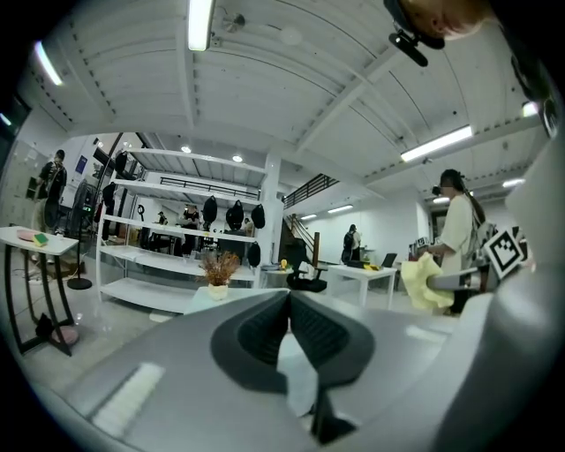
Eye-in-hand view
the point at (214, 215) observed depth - 50.3 in
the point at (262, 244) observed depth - 62.8 in
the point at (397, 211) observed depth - 118.6 in
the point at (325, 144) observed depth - 87.9 in
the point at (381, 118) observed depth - 56.2 in
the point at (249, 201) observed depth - 56.1 in
